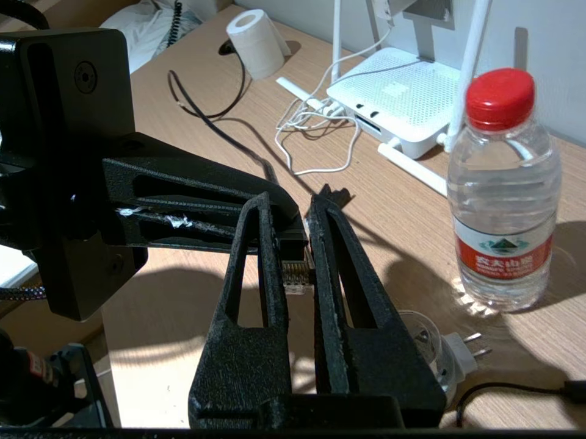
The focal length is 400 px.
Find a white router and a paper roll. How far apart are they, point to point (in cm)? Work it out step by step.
White router: pixel (397, 101), depth ≈ 50.0 cm
Paper roll: pixel (254, 42), depth ≈ 69.1 cm
Offset in the image plane ≈ 24.5 cm
Depth offset = 69.1 - 50.0 = 19.1 cm
Total distance = sqrt(offset in the image plane^2 + depth offset^2) = sqrt(24.5^2 + 19.1^2) = 31.1 cm
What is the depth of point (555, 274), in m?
0.324
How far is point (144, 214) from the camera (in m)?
0.161
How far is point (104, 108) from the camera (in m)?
0.165
